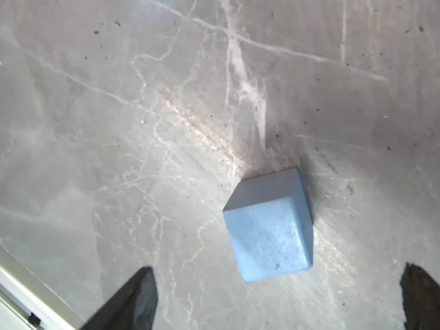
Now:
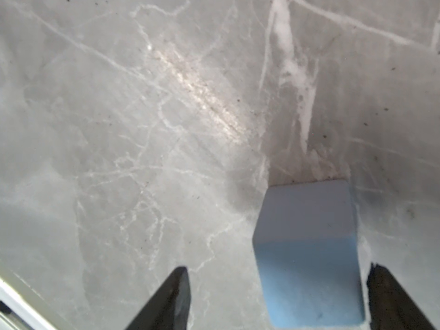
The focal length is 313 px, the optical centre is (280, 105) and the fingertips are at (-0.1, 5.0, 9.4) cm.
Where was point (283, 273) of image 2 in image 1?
[246, 234]
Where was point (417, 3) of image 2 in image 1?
[326, 33]
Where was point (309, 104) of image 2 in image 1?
[262, 113]
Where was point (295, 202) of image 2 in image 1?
[259, 187]
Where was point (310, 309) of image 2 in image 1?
[270, 261]
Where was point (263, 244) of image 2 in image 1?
[229, 213]
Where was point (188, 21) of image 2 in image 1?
[171, 63]
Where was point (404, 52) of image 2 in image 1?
[323, 67]
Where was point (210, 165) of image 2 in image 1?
[195, 169]
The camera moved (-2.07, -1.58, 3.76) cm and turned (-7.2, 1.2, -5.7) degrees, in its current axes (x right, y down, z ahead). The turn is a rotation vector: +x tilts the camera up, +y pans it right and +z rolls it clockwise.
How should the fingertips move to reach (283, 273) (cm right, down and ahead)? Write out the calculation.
In image 1: (246, 234)
Lens distortion: small
Without the rotation = (246, 234) rotated by (7.2, -1.2, 5.7) degrees = (231, 186)
Parallax in y = 186 - 273 = -87 px
Pixels from centre = 186 - 105 = 81 px
Depth = (focal length * move down - pixels from centre * move ahead) / parallax = (313 * (-1.58) - 81 * 3.76) / (-87) = (-494.54 - 304.56) / (-87) = -799.1 / (-87) = 9.2 cm
Right of the camera ~ 0.1 cm
Down from the camera ~ 4.6 cm
Offset = (right, down, depth) - fingertips = (0.1, 4.6, 9.2) - (-0.1, 5.0, 9.4) = (0.2, -0.4, -0.2) cm
Is that point where the fingertips would close? yes
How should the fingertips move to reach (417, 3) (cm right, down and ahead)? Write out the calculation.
In image 1: (326, 33)
Lens distortion: small
Without the rotation = (326, 33) rotated by (7.2, -1.2, 5.7) degrees = (330, -5)
Parallax in x = 330 - 417 = -87 px
Pixels from centre = 330 - 280 = 50 px
Depth = (focal length * move right - pixels from centre * move ahead) / parallax = (313 * (-2.07) - 50 * 3.76) / (-87) = (-647.91 - 188) / (-87) = -835.91 / (-87) = 9.6 cm
Right of the camera ~ 4.2 cm
Down from the camera ~ -2.9 cm
Offset = (right, down, depth) - fingertips = (4.2, -2.9, 9.6) - (-0.1, 5.0, 9.4) = (4.3, -7.9, 0.2) cm
Is that point where the fingertips would close? no
